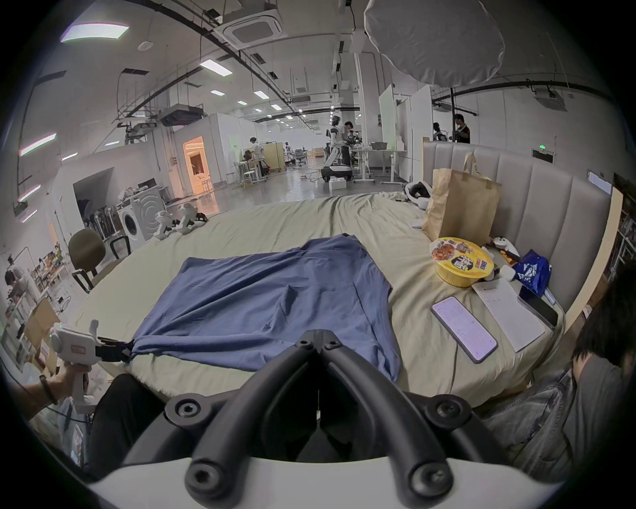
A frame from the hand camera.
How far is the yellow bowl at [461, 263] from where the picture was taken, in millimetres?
About 380 millimetres.

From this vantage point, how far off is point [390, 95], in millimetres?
The camera is 2868 millimetres from point [390, 95].

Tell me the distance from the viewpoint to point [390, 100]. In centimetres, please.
Its depth is about 297.6 centimetres.

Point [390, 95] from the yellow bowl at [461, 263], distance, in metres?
approx 4.394 metres

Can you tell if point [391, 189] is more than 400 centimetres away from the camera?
nope

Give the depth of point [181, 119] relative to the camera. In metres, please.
Depth: 4.488 metres.

